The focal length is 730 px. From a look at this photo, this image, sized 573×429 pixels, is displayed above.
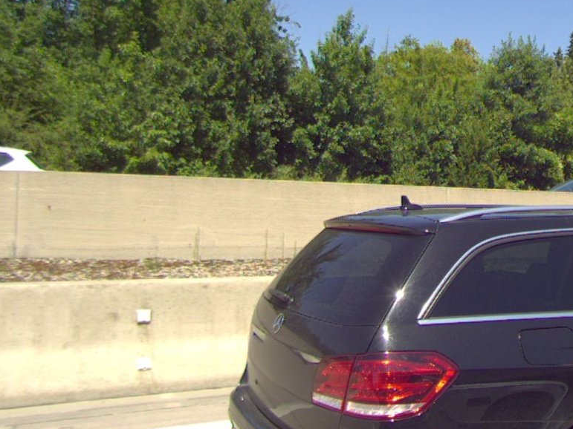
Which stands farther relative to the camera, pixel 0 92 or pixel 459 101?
pixel 459 101

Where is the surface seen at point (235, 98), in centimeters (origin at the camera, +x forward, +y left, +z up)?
(3115, 190, 458)

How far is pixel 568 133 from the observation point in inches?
1391

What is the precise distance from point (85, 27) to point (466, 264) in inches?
2636

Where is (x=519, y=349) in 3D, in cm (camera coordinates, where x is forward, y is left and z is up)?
(282, -93, -53)

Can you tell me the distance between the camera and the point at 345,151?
33.3 m

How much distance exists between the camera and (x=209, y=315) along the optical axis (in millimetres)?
3301

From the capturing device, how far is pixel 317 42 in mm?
31211

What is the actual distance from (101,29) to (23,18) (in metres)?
33.5

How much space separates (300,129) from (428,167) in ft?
21.9

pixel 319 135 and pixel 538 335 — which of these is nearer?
pixel 538 335

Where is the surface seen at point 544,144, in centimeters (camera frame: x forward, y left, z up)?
(3478, -1274, 336)

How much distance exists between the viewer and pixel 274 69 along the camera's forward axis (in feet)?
107

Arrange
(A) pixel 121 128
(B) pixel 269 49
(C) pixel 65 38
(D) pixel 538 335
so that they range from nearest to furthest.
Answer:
(D) pixel 538 335
(A) pixel 121 128
(B) pixel 269 49
(C) pixel 65 38

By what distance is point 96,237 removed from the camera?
8.32m

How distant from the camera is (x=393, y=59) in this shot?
56.5m

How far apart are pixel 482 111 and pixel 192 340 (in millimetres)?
34439

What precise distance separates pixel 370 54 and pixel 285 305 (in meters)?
32.9

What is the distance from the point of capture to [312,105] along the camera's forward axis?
32.0 meters

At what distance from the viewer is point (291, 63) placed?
34.4m

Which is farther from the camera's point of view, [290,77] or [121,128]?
[290,77]

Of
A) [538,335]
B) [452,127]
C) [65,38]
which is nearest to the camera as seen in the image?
[538,335]

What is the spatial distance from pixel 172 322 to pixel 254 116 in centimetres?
2850
